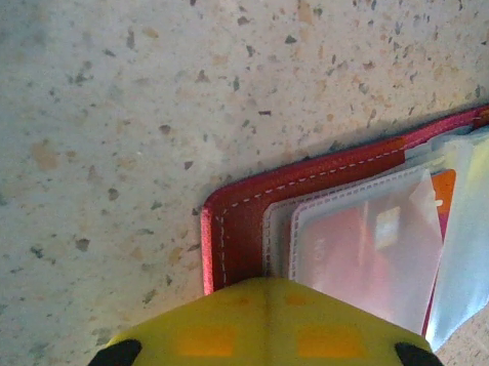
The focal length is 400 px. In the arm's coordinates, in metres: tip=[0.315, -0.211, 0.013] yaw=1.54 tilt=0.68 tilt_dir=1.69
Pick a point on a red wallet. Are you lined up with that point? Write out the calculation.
Red wallet: pixel (233, 211)
Going straight down, the gripper lands at: (256, 289)
Offset right in the picture ≈ -0.009 m
Offset up in the picture ≈ 0.026 m
Picture right, in the arm's axes = (cos(yaw), sin(yaw)) = (cos(1.54), sin(1.54)) = (0.031, 1.000)
Picture up, in the arm's axes = (-sin(yaw), cos(yaw)) = (-1.000, 0.031)
Move = offset right * picture right + offset up * picture up = -0.009 * (0.031, 1.000) + 0.026 * (-1.000, 0.031) = (-0.026, -0.008) m
Goal = tip + move = (0.315, -0.211) + (-0.026, -0.008) = (0.289, -0.219) m
Distance to move = sqrt((-0.026)^2 + (-0.008)^2) = 0.027 m
Lined up (within 0.02 m)? 0.027 >= 0.02, so no
